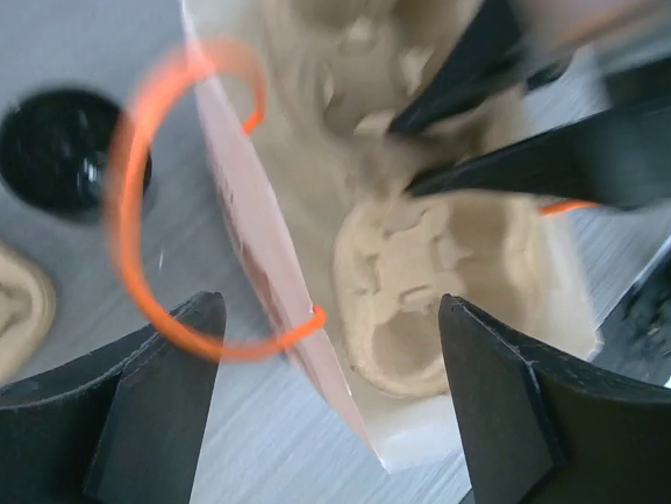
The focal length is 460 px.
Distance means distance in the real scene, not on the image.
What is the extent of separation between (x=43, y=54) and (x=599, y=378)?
0.506 meters

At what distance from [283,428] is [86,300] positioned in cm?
21.3

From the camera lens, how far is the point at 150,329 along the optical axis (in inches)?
4.32

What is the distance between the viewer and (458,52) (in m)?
0.143

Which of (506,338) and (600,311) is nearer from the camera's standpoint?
(506,338)

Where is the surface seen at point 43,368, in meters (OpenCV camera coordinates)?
(-0.253, 0.101, 0.396)

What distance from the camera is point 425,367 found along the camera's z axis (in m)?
0.219

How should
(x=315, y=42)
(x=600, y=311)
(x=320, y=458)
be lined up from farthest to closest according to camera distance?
1. (x=600, y=311)
2. (x=320, y=458)
3. (x=315, y=42)

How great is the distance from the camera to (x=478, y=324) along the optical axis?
111 millimetres

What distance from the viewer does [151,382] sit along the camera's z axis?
0.092m

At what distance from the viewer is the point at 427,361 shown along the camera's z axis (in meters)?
0.222

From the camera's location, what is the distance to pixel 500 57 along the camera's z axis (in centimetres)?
12.4

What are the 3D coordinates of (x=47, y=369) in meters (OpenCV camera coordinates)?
(-0.250, 0.102, 0.396)

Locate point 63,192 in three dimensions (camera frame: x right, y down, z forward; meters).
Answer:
(-0.214, -0.047, 0.358)

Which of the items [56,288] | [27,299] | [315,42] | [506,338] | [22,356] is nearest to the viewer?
[506,338]

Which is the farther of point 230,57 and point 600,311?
point 600,311

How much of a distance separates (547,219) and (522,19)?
0.432ft

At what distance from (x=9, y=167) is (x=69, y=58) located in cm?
17.9

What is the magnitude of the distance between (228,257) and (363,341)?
25.7 cm

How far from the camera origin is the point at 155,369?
9.3 cm

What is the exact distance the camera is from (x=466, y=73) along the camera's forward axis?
14.1 cm

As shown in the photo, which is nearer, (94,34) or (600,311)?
(94,34)

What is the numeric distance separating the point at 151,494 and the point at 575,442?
0.080 metres
